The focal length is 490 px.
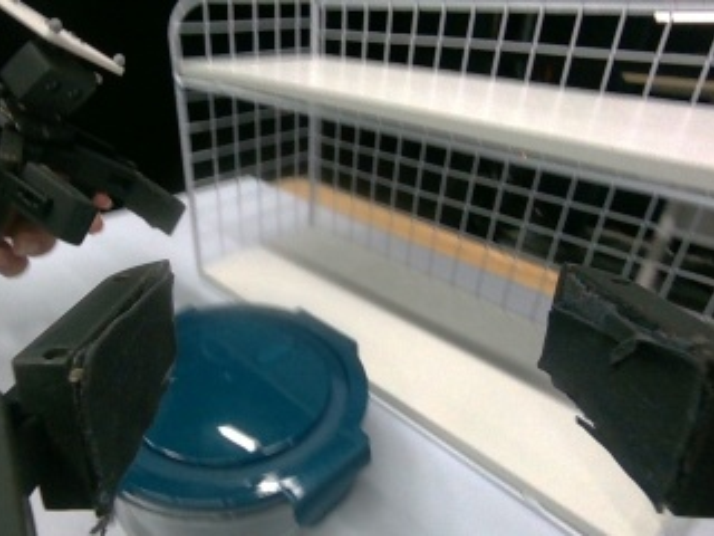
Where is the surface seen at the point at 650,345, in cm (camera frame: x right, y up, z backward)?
(4.5, -1.2, -8.0)

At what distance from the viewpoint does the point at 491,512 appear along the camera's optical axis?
276 mm

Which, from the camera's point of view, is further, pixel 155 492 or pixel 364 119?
pixel 364 119

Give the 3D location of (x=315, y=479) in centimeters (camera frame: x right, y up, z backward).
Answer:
(-1.8, -9.0, -20.6)

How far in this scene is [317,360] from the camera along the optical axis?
0.27 meters

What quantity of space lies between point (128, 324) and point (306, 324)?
228 mm

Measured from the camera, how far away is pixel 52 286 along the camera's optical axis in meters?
0.43

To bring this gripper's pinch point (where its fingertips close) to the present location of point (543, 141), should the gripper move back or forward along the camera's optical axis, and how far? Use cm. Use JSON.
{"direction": "forward", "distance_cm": 10.1}

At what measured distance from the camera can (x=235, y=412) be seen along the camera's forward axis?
0.23 meters

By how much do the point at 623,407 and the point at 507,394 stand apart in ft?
0.88

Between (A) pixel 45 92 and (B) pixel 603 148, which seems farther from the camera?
(A) pixel 45 92

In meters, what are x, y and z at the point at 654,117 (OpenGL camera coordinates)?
(0.155, 0.079, -0.268)

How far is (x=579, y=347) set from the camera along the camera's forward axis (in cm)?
9.7

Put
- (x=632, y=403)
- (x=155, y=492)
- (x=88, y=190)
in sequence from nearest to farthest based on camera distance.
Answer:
(x=632, y=403)
(x=155, y=492)
(x=88, y=190)

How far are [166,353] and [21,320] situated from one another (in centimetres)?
38.8

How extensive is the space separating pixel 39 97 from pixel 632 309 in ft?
1.01

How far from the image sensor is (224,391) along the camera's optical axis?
0.24 meters

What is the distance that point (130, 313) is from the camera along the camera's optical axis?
0.07 meters

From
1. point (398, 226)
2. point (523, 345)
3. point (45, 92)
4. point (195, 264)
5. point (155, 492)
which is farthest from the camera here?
point (398, 226)

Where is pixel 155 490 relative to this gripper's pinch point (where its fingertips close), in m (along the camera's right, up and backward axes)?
(-0.082, -0.085, -0.082)

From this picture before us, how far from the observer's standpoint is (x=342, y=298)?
1.414 feet

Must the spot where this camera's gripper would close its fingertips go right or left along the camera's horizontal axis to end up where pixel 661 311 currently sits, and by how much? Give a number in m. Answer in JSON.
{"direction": "right", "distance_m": 0.052}

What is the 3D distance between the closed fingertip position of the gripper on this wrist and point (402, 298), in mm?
328

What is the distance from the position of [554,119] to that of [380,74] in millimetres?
158

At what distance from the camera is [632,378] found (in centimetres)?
8.4

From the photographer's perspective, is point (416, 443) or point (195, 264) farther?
point (195, 264)

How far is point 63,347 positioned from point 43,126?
272 millimetres
